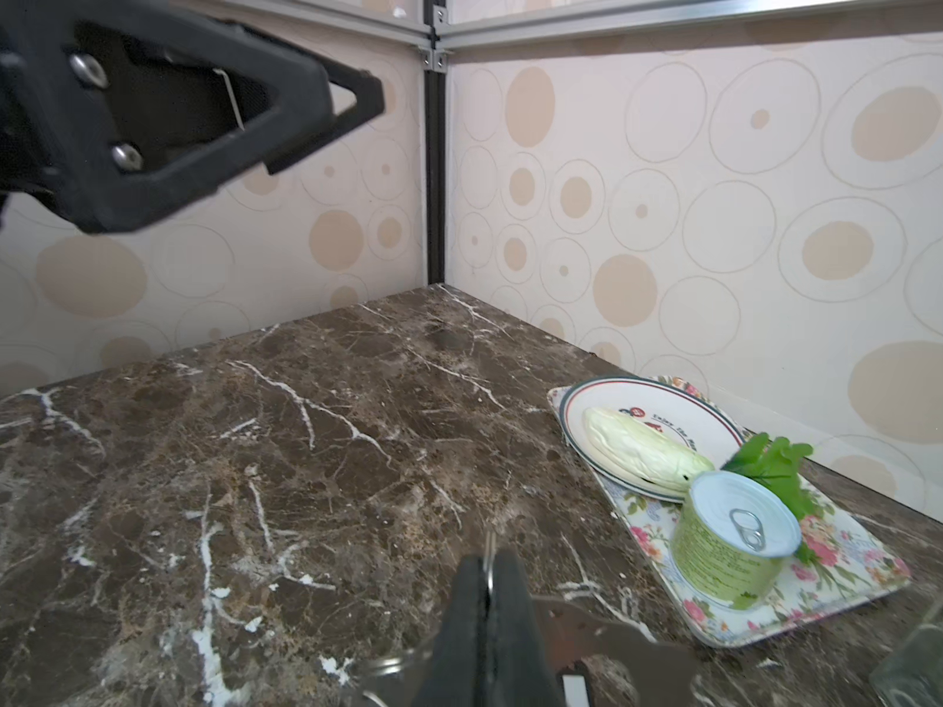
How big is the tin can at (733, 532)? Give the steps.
Physical size ≈ 9.3 cm
Endpoints: (696, 589), (763, 487)
Size in pixels = √((763 − 696)² + (589 − 487)²) = 122 px
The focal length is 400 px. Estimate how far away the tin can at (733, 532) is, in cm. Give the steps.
Distance = focal length × physical size ÷ size in pixels = 400 × 9.3 ÷ 122 = 30.5 cm
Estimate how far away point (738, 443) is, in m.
0.427
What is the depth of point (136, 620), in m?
0.269
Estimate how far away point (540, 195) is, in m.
0.674
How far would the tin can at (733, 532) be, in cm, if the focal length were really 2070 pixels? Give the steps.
Distance = focal length × physical size ÷ size in pixels = 2070 × 9.3 ÷ 122 = 157.8 cm
